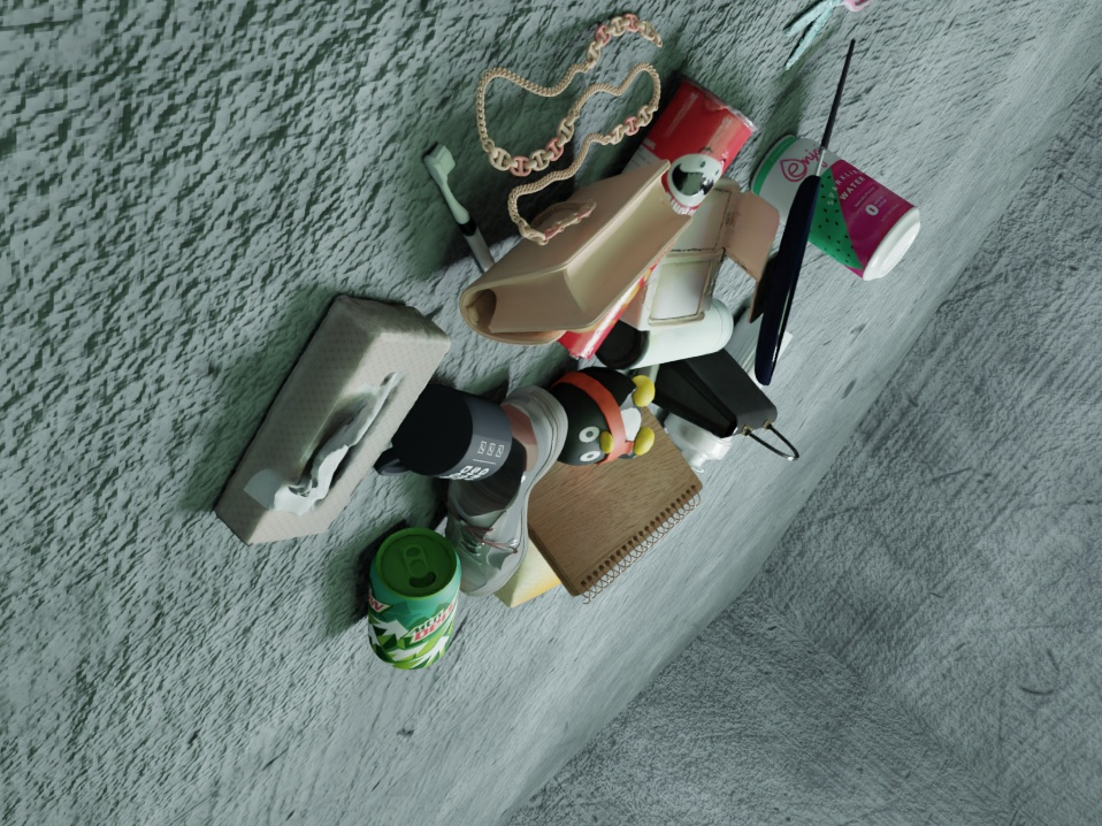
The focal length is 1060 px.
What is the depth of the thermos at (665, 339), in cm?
110.3
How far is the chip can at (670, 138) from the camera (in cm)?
86.0
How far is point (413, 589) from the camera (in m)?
0.959
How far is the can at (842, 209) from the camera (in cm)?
110.4
